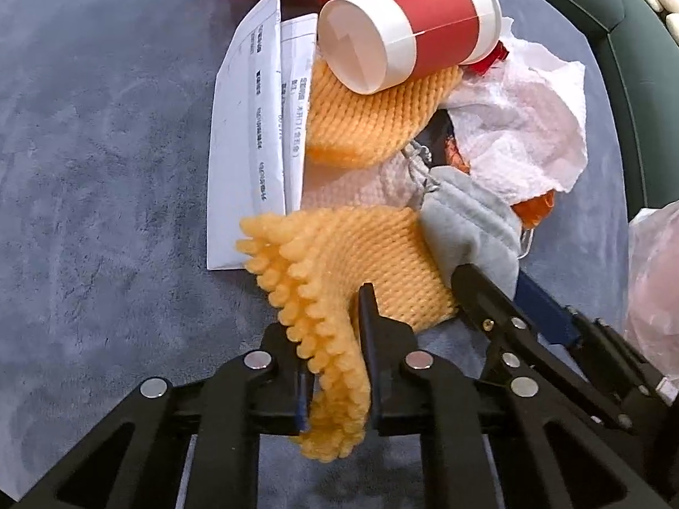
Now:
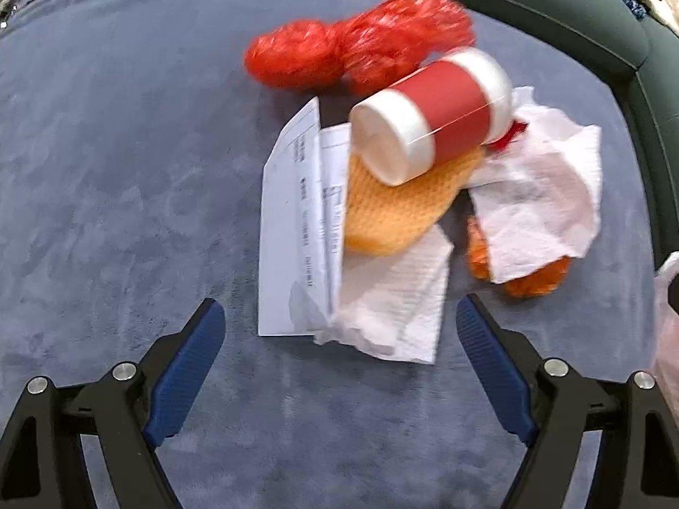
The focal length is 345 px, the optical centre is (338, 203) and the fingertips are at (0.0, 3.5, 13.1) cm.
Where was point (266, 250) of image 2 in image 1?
[216, 167]
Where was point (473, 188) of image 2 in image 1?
[452, 108]
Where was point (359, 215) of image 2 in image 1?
[326, 124]
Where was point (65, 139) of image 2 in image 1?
[0, 65]
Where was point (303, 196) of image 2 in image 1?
[258, 91]
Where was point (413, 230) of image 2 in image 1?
[389, 142]
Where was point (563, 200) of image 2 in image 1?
[547, 132]
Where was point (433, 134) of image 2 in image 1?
[415, 37]
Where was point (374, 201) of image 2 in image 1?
[343, 110]
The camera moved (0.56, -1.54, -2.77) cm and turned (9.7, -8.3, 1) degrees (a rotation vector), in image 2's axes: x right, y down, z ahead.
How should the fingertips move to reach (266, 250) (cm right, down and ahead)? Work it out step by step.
In image 1: (216, 167)
Lens distortion: too large to triangulate
Depth ~ 18.4 cm
Right of the camera = (x - centre x) * depth / focal length = (266 - 338) * 18.4 / 345 = -3.8 cm
Down from the camera = (y - centre y) * depth / focal length = (250 - 203) * 18.4 / 345 = 2.5 cm
From the fingertips = (right, down, depth) - fingertips = (-3.8, 2.5, 18.4) - (0.0, 3.5, 13.1) = (-3.8, -1.0, 5.3) cm
Would the fingertips close on that exact spot? no
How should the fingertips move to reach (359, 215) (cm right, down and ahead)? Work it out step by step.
In image 1: (326, 124)
Lens distortion: small
With the camera's turn undone = (326, 124) rotated by (-9.7, 8.3, -1) degrees = (375, 183)
Parallax in y = 183 - 215 = -32 px
Pixels from centre = 183 - 203 = -20 px
Depth = (focal length * move down - pixels from centre * move ahead) / parallax = (345 * (-1.54) - (-20) * (-2.77)) / (-32) = (-531.3 - 55.4) / (-32) = -586.7 / (-32) = 18.3 cm
Right of the camera = (x - centre x) * depth / focal length = (359 - 338) * 18.3 / 345 = 1.1 cm
Down from the camera = (y - centre y) * depth / focal length = (215 - 203) * 18.3 / 345 = 0.6 cm
From the fingertips = (right, down, depth) - fingertips = (1.1, 0.6, 18.3) - (0.0, 3.5, 13.1) = (1.1, -2.9, 5.2) cm
Would the fingertips close on that exact spot? no
